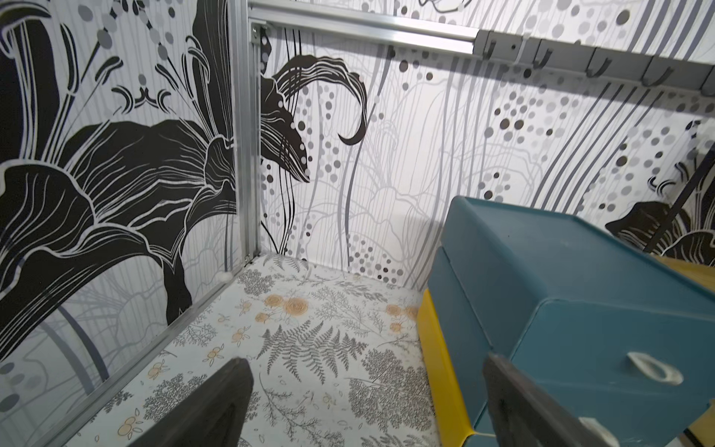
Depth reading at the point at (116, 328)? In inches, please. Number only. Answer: 12.9
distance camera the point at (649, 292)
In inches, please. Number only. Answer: 8.2
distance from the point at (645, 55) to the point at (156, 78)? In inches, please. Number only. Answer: 25.3
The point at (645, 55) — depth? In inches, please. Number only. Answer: 13.4
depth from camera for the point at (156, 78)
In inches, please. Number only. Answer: 12.1
